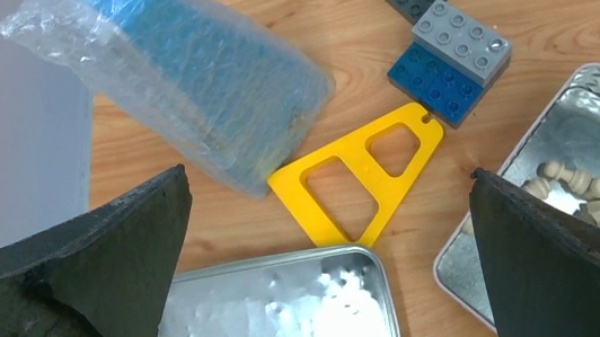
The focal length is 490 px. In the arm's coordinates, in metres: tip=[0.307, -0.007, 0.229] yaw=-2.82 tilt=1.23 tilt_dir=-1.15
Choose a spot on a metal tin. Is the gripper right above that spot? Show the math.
Metal tin: pixel (278, 321)
Spot straight below the gripper: (413, 241)
Error right in the picture ≈ -0.095 m
Error up in the picture ≈ -0.055 m
Picture right, in the arm's axes = (cos(yaw), sin(yaw)) = (cos(-2.82), sin(-2.82)) = (-0.949, -0.316)
Picture up, in the arm's axes = (-sin(yaw), cos(yaw)) = (0.316, -0.949)
Move = error right * picture right + error up * picture up = -0.095 * (-0.949, -0.316) + (-0.055) * (0.316, -0.949) = (0.073, 0.082) m
Goal = tip + move = (0.307, -0.007) + (0.073, 0.082) = (0.380, 0.075) m
Distance to move = sqrt(0.073^2 + 0.082^2) = 0.110 m
Lined up (within 0.02 m)? 0.110 >= 0.02, so no
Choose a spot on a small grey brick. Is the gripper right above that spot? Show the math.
Small grey brick: pixel (464, 42)
Spot straight below the gripper: (413, 241)
Error right in the picture ≈ 0.045 m
Error up in the picture ≈ 0.128 m
Picture right, in the arm's axes = (cos(yaw), sin(yaw)) = (cos(-2.82), sin(-2.82)) = (-0.949, -0.316)
Picture up, in the arm's axes = (-sin(yaw), cos(yaw)) = (0.316, -0.949)
Move = error right * picture right + error up * picture up = 0.045 * (-0.949, -0.316) + 0.128 * (0.316, -0.949) = (-0.002, -0.136) m
Goal = tip + move = (0.307, -0.007) + (-0.002, -0.136) = (0.305, -0.143) m
Distance to move = sqrt((-0.002)^2 + (-0.136)^2) = 0.136 m
Lined up (within 0.02 m)? 0.136 >= 0.02, so no
